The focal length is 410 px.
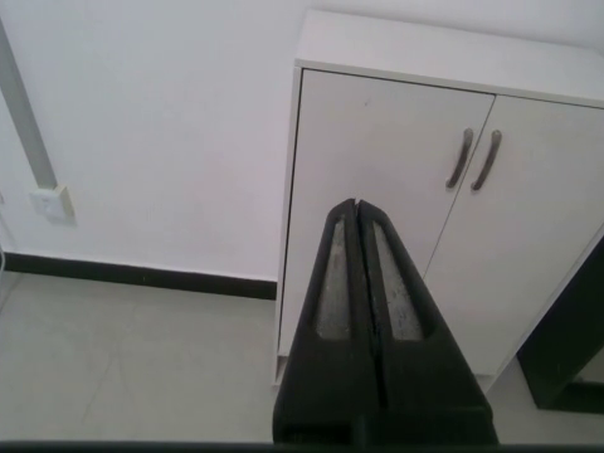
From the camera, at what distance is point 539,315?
0.686 metres

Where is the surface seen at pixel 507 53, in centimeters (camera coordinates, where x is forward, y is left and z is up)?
(57.1, -29.0, 24.4)

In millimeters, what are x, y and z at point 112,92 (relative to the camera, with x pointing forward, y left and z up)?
(762, 339, 240)

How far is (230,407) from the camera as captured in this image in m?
0.857

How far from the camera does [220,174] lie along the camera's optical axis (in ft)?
2.793

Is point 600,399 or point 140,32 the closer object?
point 140,32

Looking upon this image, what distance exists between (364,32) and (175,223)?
585 millimetres

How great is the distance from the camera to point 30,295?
3.350 feet

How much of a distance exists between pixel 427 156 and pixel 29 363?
0.908m

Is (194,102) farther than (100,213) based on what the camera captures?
No

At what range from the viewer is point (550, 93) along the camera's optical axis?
0.459 m

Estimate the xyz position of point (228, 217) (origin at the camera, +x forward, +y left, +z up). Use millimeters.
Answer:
(919, 161, 20)

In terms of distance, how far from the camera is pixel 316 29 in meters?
0.555

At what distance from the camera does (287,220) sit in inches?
22.51

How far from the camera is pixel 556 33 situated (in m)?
0.650

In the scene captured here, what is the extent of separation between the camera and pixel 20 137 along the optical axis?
0.810m

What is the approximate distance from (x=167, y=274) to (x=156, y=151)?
33.8 centimetres

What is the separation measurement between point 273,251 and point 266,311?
0.167m

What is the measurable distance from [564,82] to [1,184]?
105.0 cm

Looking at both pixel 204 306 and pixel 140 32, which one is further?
pixel 204 306

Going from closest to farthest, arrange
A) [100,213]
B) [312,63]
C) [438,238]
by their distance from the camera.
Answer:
[312,63] < [438,238] < [100,213]

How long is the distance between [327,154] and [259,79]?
0.291 metres

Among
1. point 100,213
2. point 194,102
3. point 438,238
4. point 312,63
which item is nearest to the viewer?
point 312,63
